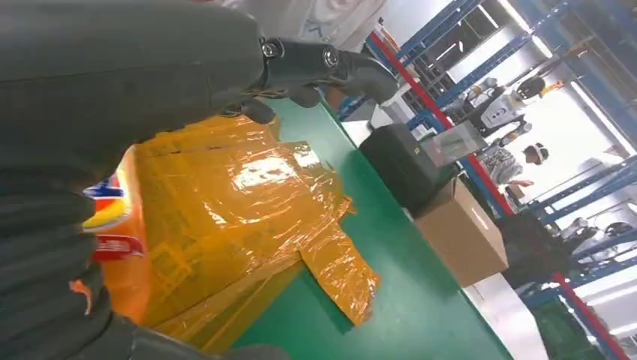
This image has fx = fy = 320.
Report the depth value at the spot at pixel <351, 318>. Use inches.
16.7 inches
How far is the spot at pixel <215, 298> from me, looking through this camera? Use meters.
0.296 meters
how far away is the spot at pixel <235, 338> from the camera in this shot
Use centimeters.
29.0 centimeters
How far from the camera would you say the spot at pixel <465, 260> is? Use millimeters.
813 millimeters
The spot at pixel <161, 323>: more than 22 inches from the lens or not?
no
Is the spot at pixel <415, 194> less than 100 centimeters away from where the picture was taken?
yes
